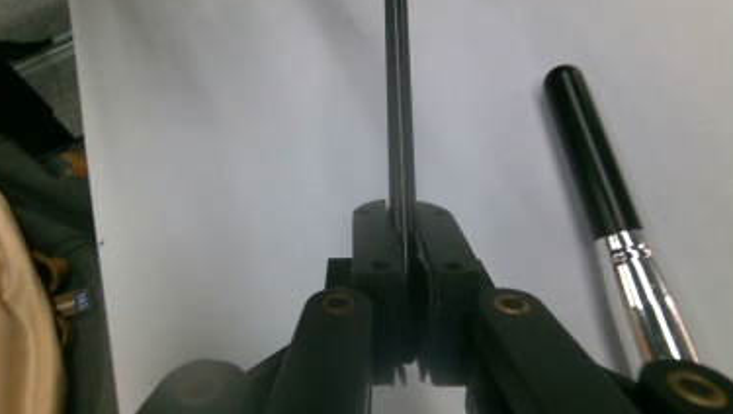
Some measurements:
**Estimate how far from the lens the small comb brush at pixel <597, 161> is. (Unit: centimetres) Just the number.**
16.6

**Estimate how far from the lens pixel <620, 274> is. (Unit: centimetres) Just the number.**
15.0

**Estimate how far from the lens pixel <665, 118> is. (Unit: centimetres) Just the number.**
18.4

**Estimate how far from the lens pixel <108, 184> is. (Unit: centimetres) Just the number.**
20.8

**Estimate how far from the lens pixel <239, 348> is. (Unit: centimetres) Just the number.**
17.1

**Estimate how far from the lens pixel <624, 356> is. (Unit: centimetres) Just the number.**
15.3

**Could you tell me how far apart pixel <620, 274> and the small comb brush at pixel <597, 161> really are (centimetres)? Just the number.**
4.5

